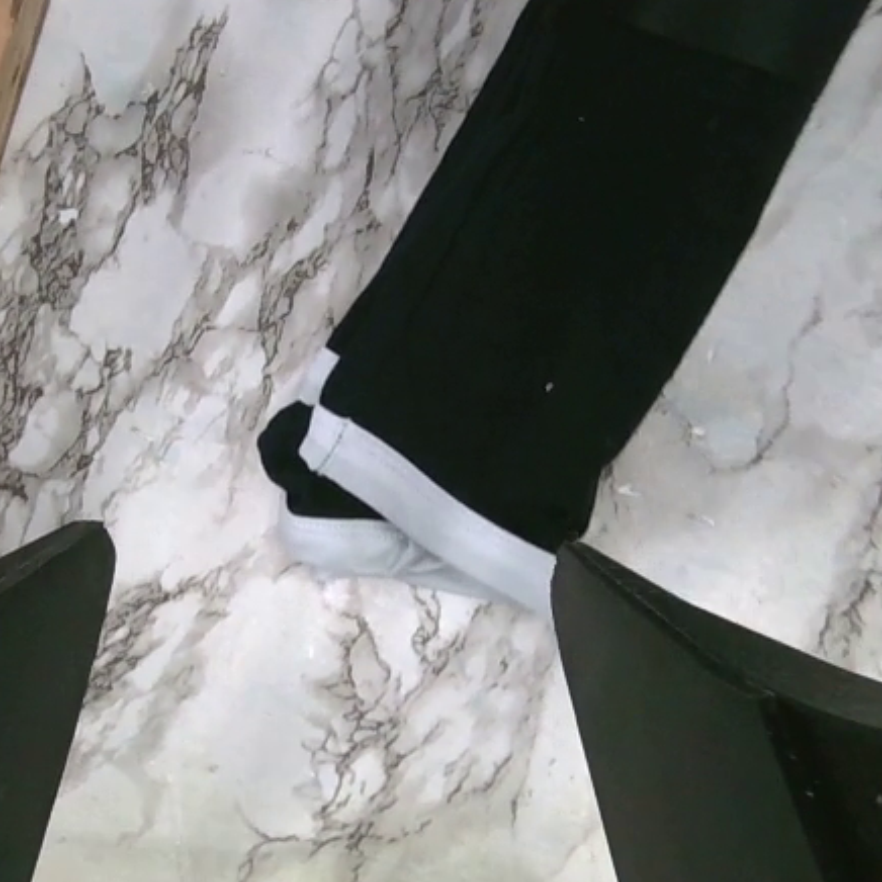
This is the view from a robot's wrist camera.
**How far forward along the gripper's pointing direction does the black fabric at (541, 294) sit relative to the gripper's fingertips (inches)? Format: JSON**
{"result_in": 4.4}

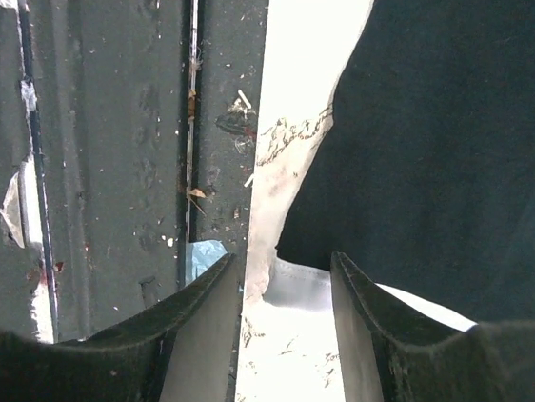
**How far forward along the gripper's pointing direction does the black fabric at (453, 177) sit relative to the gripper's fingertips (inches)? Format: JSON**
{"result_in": 1.0}

